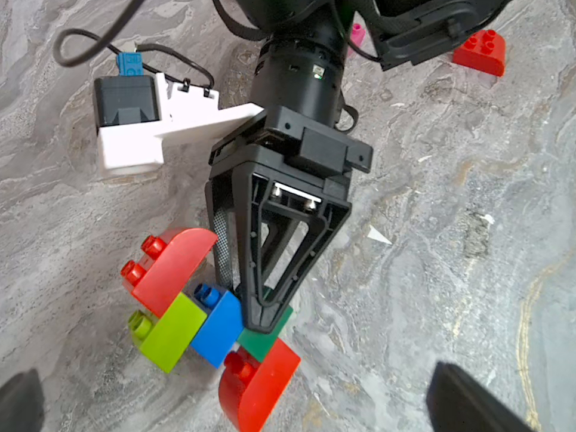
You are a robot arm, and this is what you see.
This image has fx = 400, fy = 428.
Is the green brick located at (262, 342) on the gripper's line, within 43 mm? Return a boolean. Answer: false
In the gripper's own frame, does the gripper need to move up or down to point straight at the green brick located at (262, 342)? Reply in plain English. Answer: Move down.
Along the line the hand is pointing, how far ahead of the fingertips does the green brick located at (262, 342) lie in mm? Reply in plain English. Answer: 88 mm in the pointing direction.
